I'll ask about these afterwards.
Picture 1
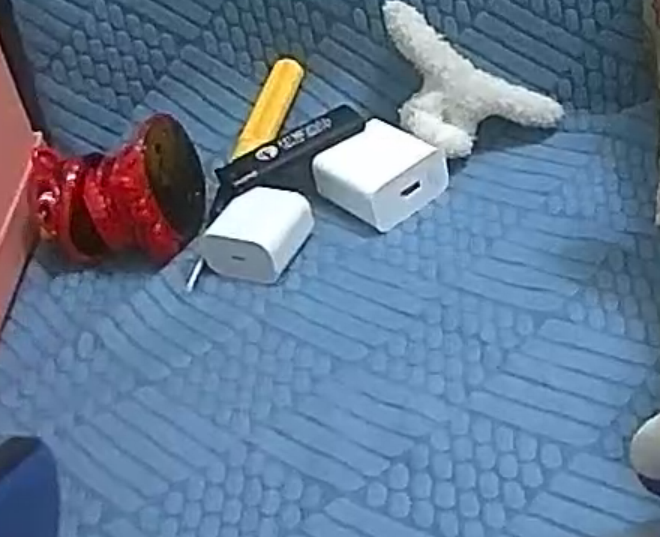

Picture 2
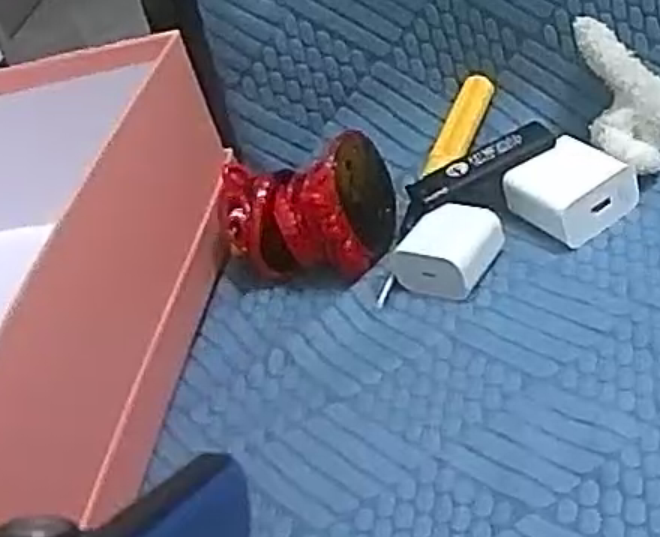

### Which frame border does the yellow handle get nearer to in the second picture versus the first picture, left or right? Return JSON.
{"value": "right"}

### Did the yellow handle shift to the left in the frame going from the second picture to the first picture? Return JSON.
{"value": "yes"}

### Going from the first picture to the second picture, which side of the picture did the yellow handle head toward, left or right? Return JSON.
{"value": "right"}

